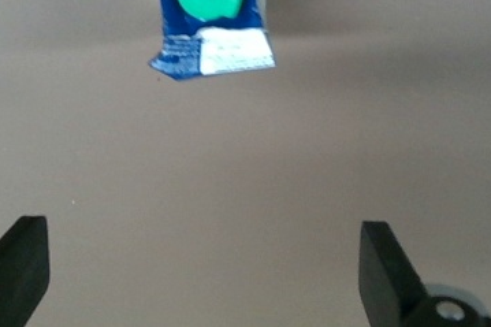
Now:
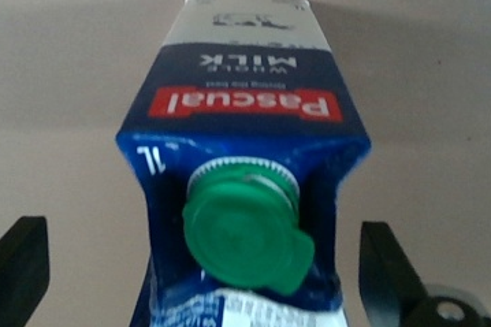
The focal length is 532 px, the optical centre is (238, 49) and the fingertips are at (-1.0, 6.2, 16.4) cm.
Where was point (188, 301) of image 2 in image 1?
[182, 35]
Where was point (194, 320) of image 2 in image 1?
[186, 51]
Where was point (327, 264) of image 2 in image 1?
[253, 3]
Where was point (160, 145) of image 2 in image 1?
out of view
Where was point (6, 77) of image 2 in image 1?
[56, 7]
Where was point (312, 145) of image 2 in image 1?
out of view
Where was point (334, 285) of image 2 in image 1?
[258, 15]
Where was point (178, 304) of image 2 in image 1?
[177, 34]
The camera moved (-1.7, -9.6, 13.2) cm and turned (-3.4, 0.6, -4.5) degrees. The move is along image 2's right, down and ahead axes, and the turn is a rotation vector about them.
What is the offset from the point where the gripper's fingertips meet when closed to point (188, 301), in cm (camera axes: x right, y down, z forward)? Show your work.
In image 1: (182, 35)
Lens distortion: small
With the camera's turn undone = (182, 35) rotated by (3.4, -0.6, 4.5) degrees = (179, -1)
Shift in y = -1 − 301 = -302 px
Pixels from centre = -1 − 49 = -50 px
Depth = (focal length × move down − pixels from centre × move ahead) / shift = (532 × (-9.6) − (-50) × 13.2) / (-302) = (-5107.2 − (-660)) / (-302) = -4447.2 / (-302) = 14.7 cm
Right of the camera = (x − centre x) × depth / focal length = (188 − 238) × 14.7 / 532 = -1.4 cm
Down from the camera = (y − centre y) × depth / focal length = (301 − 49) × 14.7 / 532 = 7.0 cm
Offset = (right, down, depth) − fingertips = (-1.4, 7.0, 14.7) − (-1.0, 6.2, 16.4) = (-0.4, 0.8, -1.7) cm
Would closing now pinch that exact spot? yes
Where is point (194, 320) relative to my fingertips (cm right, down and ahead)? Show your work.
In image 1: (186, 51)
Lens distortion: small
With the camera's turn undone = (186, 51) rotated by (3.4, -0.6, 4.5) degrees = (182, 15)
Shift in y = 15 − 320 = -305 px
Pixels from centre = 15 − 49 = -34 px
Depth = (focal length × move down − pixels from centre × move ahead) / shift = (532 × (-9.6) − (-34) × 13.2) / (-305) = (-5107.2 − (-448.8)) / (-305) = -4658.4 / (-305) = 15.3 cm
Right of the camera = (x − centre x) × depth / focal length = (194 − 238) × 15.3 / 532 = -1.3 cm
Down from the camera = (y − centre y) × depth / focal length = (320 − 49) × 15.3 / 532 = 7.8 cm
Offset = (right, down, depth) − fingertips = (-1.3, 7.8, 15.3) − (-1.0, 6.2, 16.4) = (-0.3, 1.6, -1.1) cm
Would closing now pinch that exact spot? maybe
